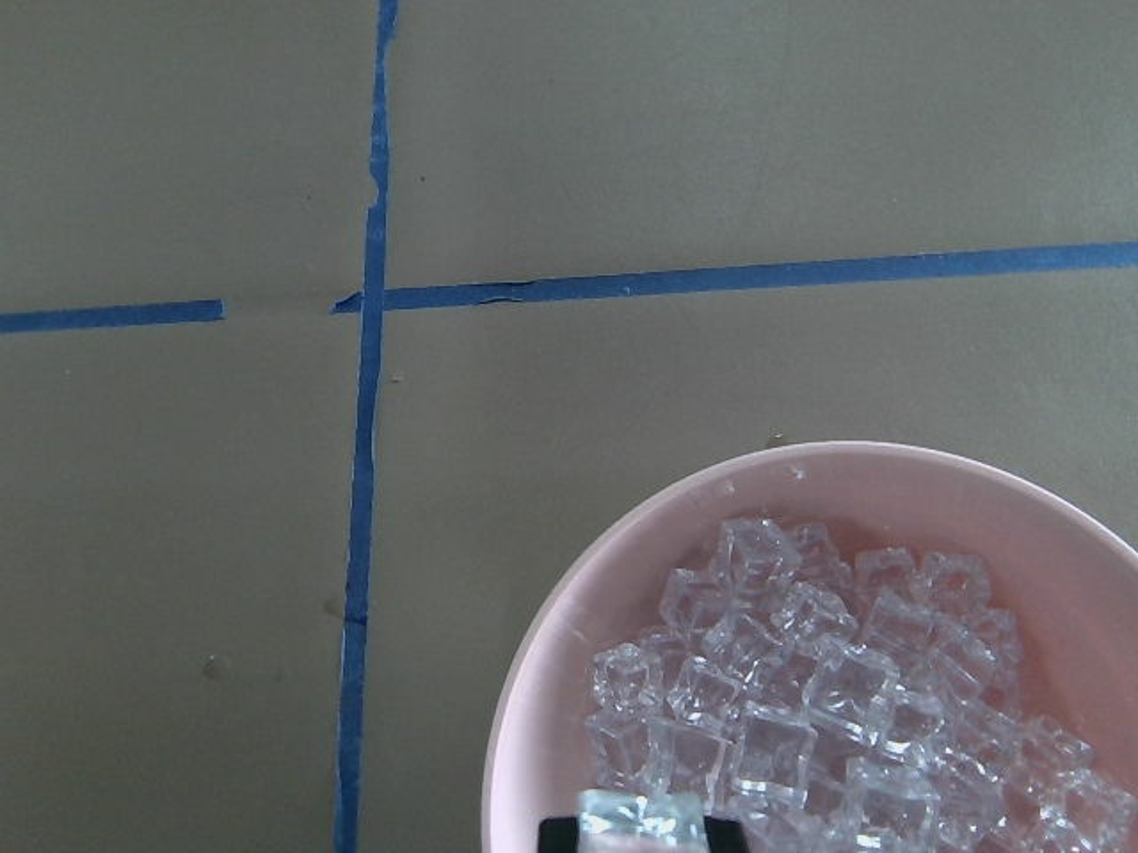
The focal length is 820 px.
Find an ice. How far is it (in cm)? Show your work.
Position in the image: (626, 670)
Edge pixels: (626, 644), (626, 713)
Size in pixels = 713 - 644 = 69 px
Actual size ≈ 2.3 cm
Depth = focal length * actual size / size in pixels = 820 * 2.3 / 69 = 27.3 cm
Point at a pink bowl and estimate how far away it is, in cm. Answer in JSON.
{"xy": [1064, 573], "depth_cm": 24.0}
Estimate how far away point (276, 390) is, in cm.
36.9
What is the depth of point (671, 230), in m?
0.358
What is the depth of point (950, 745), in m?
0.264
